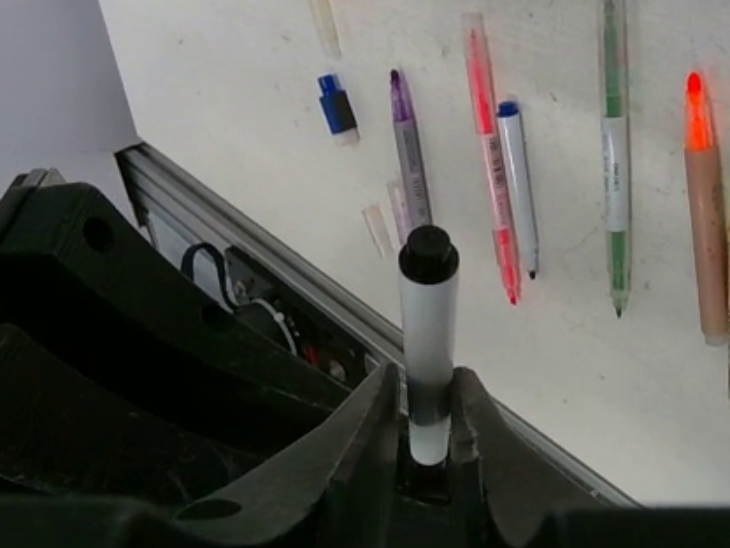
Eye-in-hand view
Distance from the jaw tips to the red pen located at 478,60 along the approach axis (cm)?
19.5 centimeters
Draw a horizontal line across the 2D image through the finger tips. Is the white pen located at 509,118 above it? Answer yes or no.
yes
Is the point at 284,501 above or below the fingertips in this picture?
below
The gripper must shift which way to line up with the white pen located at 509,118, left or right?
right
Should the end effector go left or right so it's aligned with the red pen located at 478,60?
right
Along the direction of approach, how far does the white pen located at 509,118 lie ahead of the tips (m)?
0.175 meters
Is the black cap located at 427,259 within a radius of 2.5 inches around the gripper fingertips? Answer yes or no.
yes
